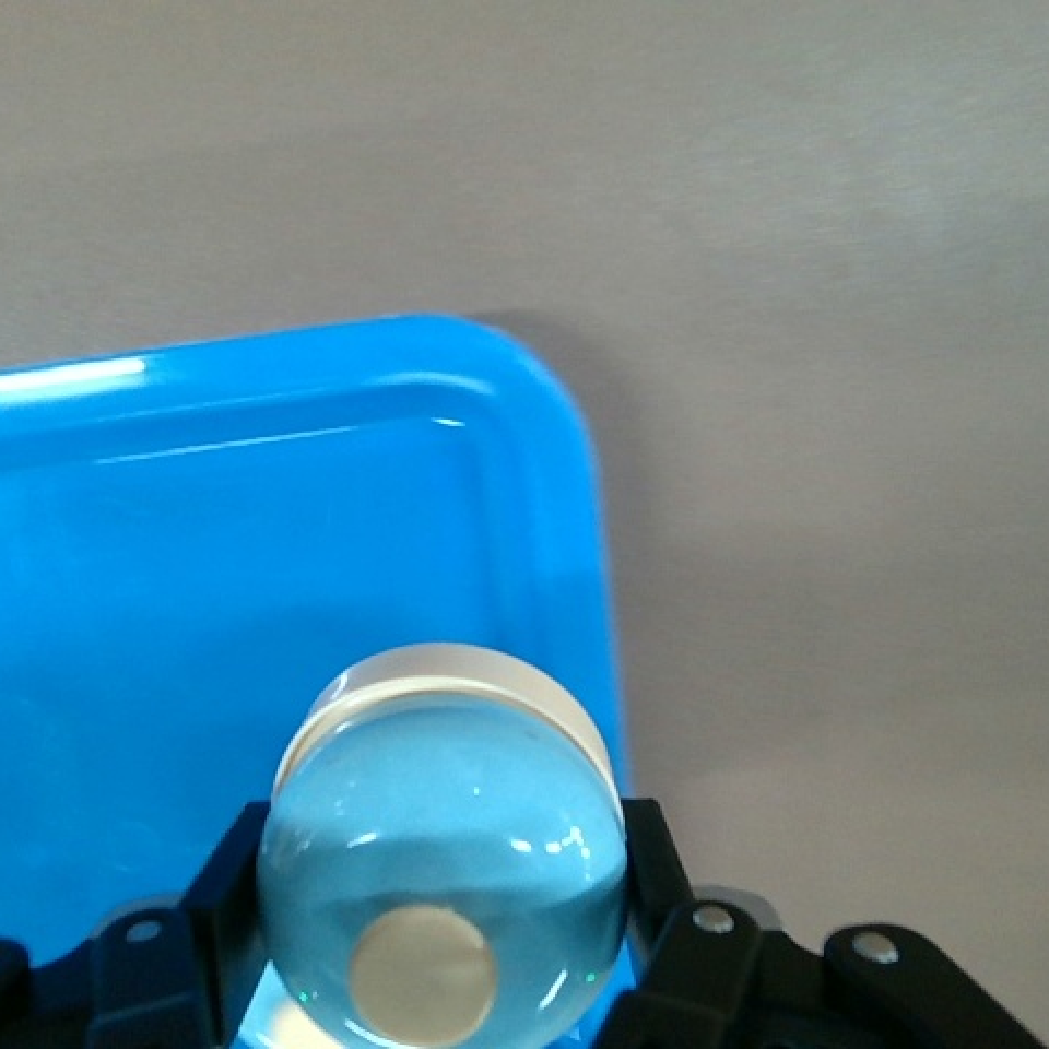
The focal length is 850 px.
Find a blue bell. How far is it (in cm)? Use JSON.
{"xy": [440, 877], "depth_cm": 11.4}
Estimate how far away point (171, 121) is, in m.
0.20
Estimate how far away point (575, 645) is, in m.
0.19
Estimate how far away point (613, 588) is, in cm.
21.9
